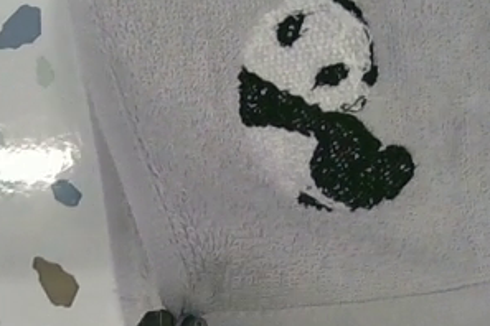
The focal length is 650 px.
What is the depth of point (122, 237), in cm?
20.3
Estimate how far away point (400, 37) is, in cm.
18.1
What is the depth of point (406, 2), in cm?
17.8
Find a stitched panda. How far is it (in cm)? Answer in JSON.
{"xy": [307, 76], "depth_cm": 18.1}
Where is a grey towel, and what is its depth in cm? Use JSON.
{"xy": [406, 61], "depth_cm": 18.3}
